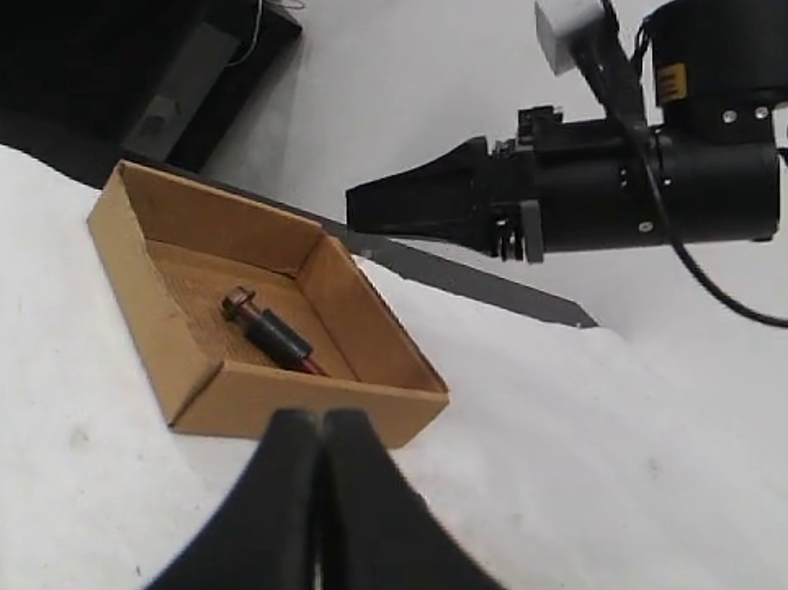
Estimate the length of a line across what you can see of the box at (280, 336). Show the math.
Real size ≈ 18.4 cm
Edges: (110, 281), (448, 391)
Size in pixels = √((448 - 110)² + (391 - 281)²) = 355 px
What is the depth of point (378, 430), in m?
0.412
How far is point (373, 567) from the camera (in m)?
0.076
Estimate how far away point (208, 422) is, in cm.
34.5
